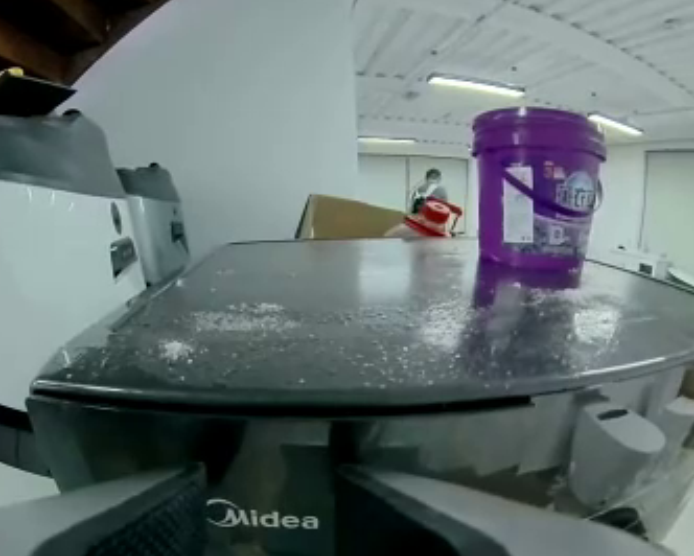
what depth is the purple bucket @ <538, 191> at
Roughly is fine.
about 35 centimetres
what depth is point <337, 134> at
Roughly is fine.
about 158 centimetres
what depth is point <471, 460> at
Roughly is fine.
about 12 centimetres
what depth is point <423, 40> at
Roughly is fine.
about 304 centimetres
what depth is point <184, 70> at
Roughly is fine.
about 126 centimetres
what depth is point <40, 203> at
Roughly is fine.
about 25 centimetres
